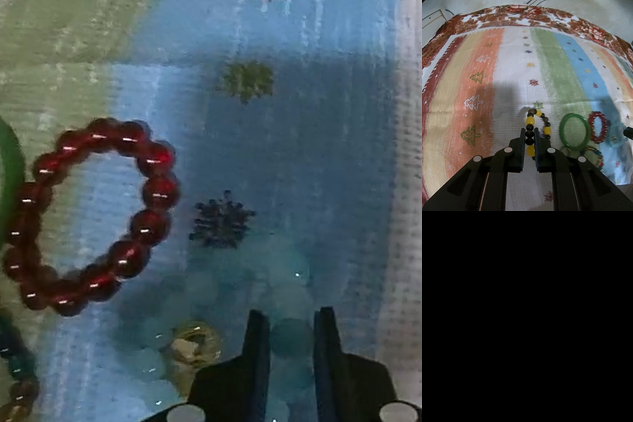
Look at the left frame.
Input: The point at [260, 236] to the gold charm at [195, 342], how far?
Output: 4.2 centimetres
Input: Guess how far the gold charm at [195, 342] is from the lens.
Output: 15.4 centimetres
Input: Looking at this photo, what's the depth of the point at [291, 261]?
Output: 15.8 centimetres
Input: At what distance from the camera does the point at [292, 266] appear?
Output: 15.7 centimetres
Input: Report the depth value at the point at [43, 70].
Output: 20.6 centimetres
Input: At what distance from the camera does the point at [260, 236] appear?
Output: 16.3 centimetres
